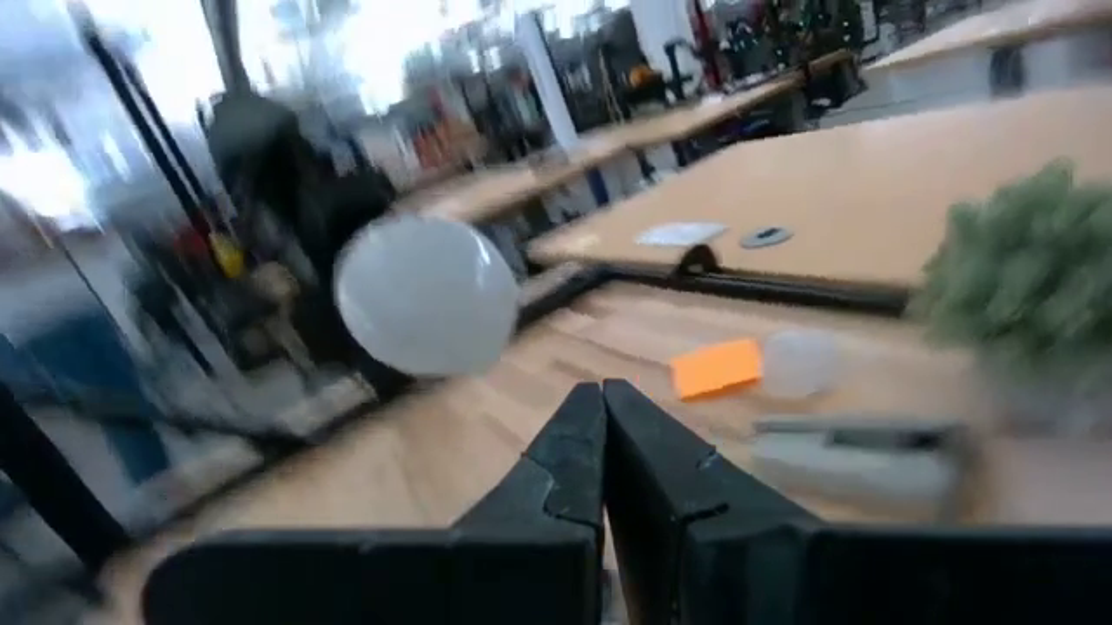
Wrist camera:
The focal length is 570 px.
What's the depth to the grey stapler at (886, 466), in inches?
about 12.7 in
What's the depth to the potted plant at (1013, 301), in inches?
about 11.2 in
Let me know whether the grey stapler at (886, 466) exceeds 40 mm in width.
yes
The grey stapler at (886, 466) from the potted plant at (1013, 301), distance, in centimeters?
about 10.9 cm
